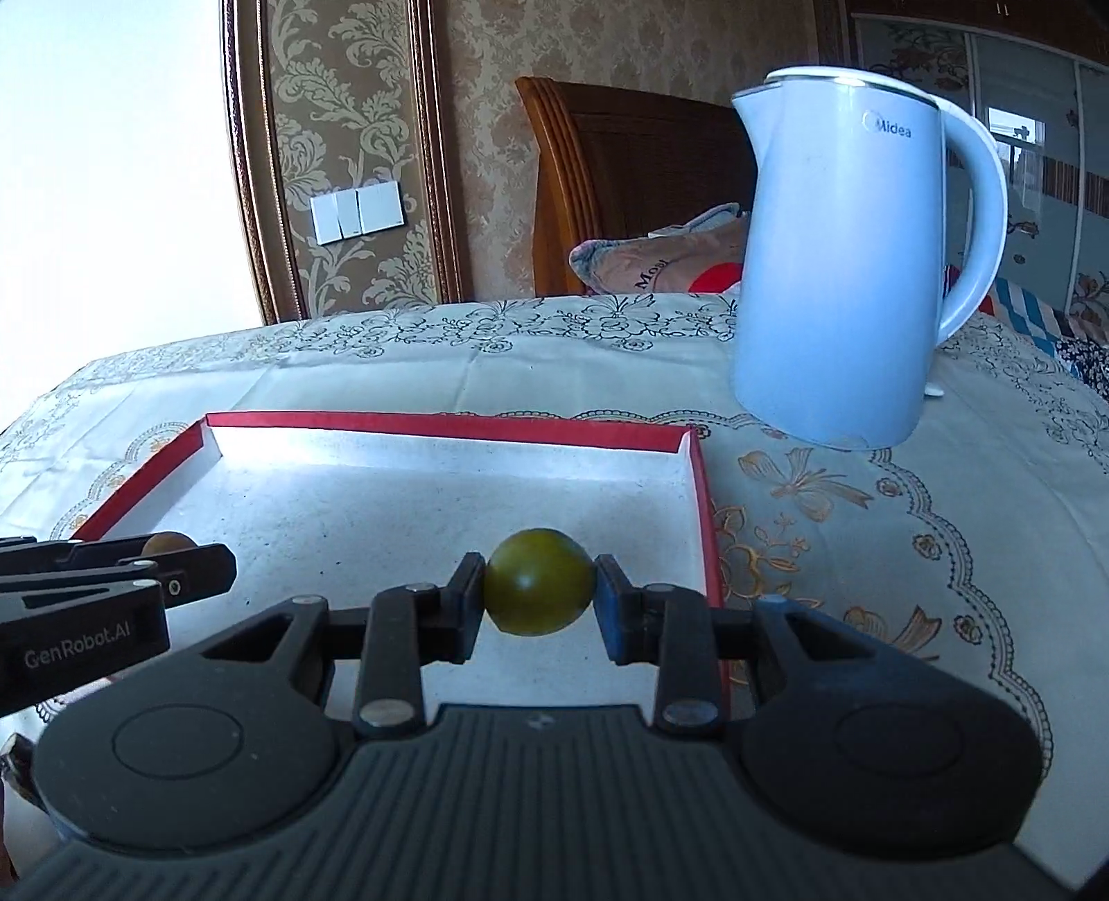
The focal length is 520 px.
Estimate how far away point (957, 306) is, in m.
0.268
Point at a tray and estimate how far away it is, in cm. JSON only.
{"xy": [443, 422], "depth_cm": 27.7}
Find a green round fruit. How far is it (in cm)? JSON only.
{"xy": [538, 581], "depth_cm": 12.2}
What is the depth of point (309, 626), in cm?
7.8
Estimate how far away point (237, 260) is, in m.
0.749
